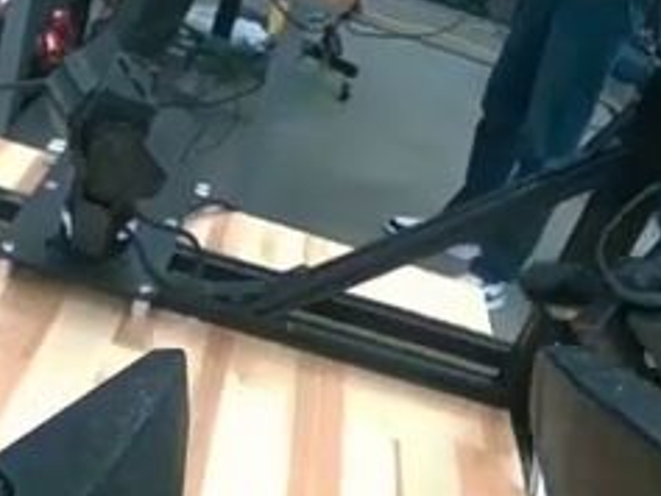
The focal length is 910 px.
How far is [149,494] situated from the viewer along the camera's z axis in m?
0.083

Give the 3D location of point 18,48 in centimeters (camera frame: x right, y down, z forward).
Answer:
(-68.9, -44.0, 195.6)

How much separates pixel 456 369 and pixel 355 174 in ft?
7.663

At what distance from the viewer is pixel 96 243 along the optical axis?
2.285 ft

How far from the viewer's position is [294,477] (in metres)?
0.605

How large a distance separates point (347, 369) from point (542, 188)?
0.210 m

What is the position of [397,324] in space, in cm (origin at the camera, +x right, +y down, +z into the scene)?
(5.6, 6.5, 77.6)

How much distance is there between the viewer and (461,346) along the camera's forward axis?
779 mm

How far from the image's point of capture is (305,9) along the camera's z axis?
1.931m

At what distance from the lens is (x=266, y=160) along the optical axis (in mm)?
2943

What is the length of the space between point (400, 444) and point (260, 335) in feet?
0.465

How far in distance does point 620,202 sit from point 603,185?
1.8 centimetres

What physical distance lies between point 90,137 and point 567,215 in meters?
0.372

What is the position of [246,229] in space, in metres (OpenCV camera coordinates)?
(-0.080, -0.018, 0.859)

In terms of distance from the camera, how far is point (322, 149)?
3151 mm

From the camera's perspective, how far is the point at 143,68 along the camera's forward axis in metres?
0.643

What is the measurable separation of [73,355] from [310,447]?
0.585ft

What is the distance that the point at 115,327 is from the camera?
674 millimetres
